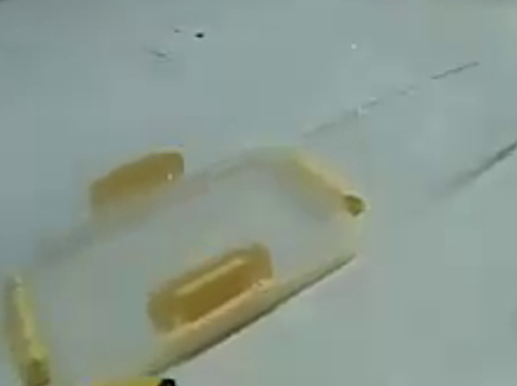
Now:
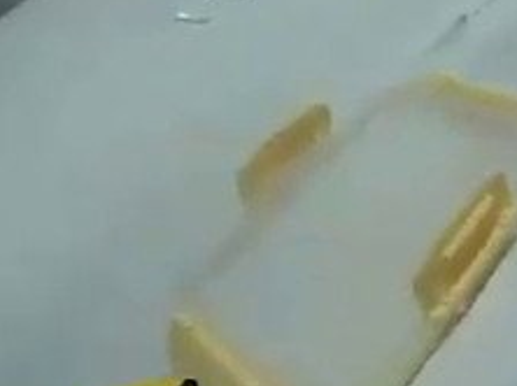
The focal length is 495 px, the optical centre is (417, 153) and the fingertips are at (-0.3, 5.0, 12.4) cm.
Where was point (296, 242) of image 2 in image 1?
[118, 255]
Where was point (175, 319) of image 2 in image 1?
[12, 278]
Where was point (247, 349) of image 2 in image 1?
[44, 317]
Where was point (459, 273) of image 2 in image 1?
[200, 313]
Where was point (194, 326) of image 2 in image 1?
[20, 286]
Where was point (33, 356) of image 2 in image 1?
out of view
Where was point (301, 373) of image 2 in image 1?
[65, 346]
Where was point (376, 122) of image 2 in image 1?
[224, 179]
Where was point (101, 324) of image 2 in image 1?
out of view
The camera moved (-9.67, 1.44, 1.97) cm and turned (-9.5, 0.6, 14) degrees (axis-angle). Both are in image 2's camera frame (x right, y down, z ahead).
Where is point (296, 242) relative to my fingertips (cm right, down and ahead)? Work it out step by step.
Same point in image 1: (118, 255)
Lens distortion: too large to triangulate
Depth ~ 21.7 cm
Right of the camera ~ -5.5 cm
Down from the camera ~ 4.0 cm
Offset = (right, down, depth) - fingertips = (-5.5, 4.0, 21.7) - (-0.3, 5.0, 12.4) = (-5.2, -1.0, 9.3) cm
Between the fingers? no
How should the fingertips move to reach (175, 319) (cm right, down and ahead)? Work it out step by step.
Same point in image 1: (12, 278)
Lens distortion: too large to triangulate
Depth ~ 17.3 cm
Right of the camera ~ -9.7 cm
Down from the camera ~ 6.7 cm
Offset = (right, down, depth) - fingertips = (-9.7, 6.7, 17.3) - (-0.3, 5.0, 12.4) = (-9.4, 1.7, 4.9) cm
Between the fingers? no
